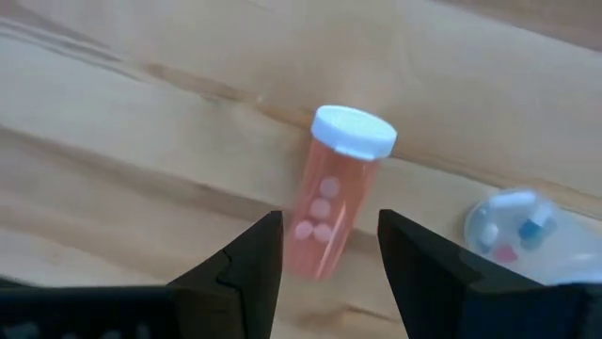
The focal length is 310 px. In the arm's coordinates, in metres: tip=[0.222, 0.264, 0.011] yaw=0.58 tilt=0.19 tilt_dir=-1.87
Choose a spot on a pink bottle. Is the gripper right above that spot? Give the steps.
Pink bottle: at (354, 136)
Where the gripper would land: (337, 202)
Gap right in the picture ≈ 0.004 m
Gap up in the picture ≈ 0.035 m
Picture right, in the arm's axes = (cos(yaw), sin(yaw)) = (cos(0.58), sin(0.58)) = (0.836, 0.548)
Picture up, in the arm's axes = (-sin(yaw), cos(yaw)) = (-0.548, 0.836)
Move = gap right · picture right + gap up · picture up = 0.004 · (0.836, 0.548) + 0.035 · (-0.548, 0.836) = (-0.016, 0.031) m
Target = tip + move = (0.222, 0.264) + (-0.016, 0.031) = (0.206, 0.295) m
Length of the move = √((-0.016)² + 0.031²) = 0.035 m
Lined up (within 0.02 m)? 0.035 ≥ 0.02, so no
